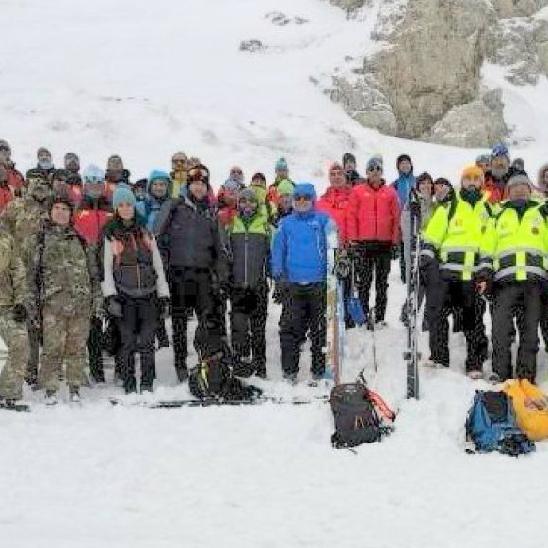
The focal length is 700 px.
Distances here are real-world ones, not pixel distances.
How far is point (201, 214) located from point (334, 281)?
1.83 m

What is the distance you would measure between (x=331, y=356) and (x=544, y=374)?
249 centimetres

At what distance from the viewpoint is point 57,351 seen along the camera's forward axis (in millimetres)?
7731

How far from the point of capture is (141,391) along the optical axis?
8002 mm

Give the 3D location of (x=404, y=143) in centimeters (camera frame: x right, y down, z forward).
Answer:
(570, -571, 3048)

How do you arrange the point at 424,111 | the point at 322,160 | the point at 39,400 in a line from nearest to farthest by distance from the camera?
the point at 39,400, the point at 322,160, the point at 424,111

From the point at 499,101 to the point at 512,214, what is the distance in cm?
2972

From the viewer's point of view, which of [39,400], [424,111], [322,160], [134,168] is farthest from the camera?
[424,111]

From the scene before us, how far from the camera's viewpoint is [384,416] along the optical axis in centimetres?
685

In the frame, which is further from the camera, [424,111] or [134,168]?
[424,111]

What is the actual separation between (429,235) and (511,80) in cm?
3436

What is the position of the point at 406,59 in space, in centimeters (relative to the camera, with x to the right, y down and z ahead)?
(665, -1077, 3498)

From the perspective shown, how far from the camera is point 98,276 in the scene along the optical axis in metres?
8.21

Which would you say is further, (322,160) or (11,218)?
(322,160)

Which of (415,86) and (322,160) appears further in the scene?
(415,86)

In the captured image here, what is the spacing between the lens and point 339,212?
9.84m

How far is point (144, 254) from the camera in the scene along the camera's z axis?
319 inches

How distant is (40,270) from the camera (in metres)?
7.86

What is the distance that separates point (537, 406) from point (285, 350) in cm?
308

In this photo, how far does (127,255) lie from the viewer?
804 centimetres

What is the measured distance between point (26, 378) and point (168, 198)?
2.74 m

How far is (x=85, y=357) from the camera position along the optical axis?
7933mm

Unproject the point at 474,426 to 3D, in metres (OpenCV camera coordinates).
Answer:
(1.82, 1.38, 6.34)
